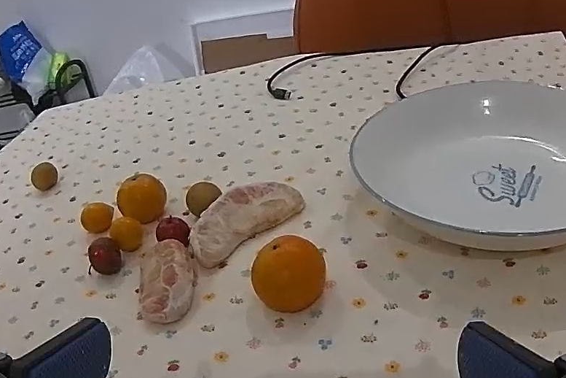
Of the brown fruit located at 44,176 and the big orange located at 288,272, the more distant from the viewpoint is the brown fruit.
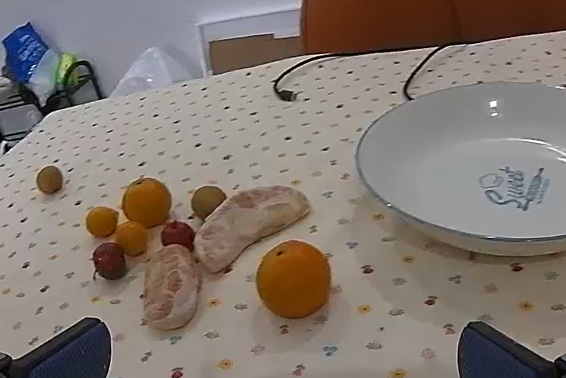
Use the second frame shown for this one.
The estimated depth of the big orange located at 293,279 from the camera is 28.7 centimetres.
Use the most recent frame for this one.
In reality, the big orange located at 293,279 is 4.1 centimetres wide.
